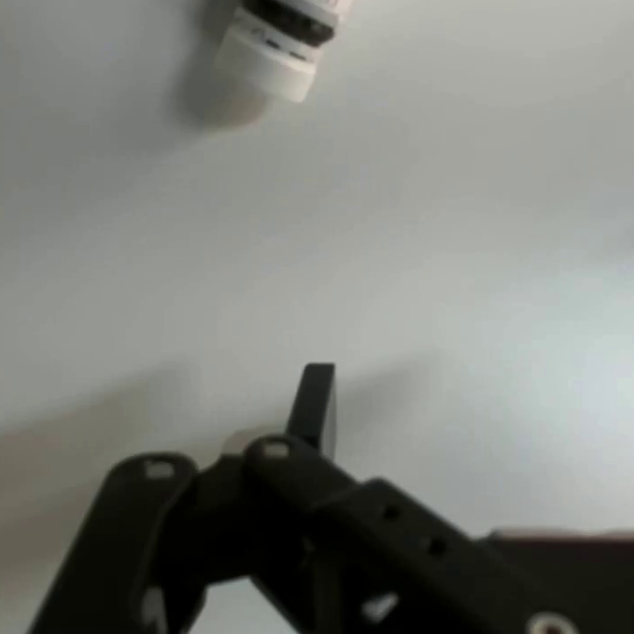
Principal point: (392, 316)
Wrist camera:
where is the small white bottle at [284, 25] relative to the camera? answer as x, y, z in inches, using x right, y up, z forward.
=> (-0.9, 2.5, 5.5)
Give the position of the lid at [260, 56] in the camera frame (x right, y up, z forward), in inches.
=> (-1.1, 2.3, 5.6)
